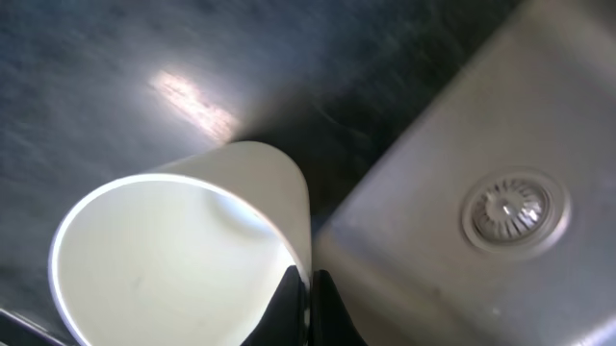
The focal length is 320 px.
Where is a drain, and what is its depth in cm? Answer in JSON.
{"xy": [516, 205], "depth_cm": 15.6}
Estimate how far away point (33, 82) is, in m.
0.16
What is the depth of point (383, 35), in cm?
13.4
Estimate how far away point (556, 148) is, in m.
0.14
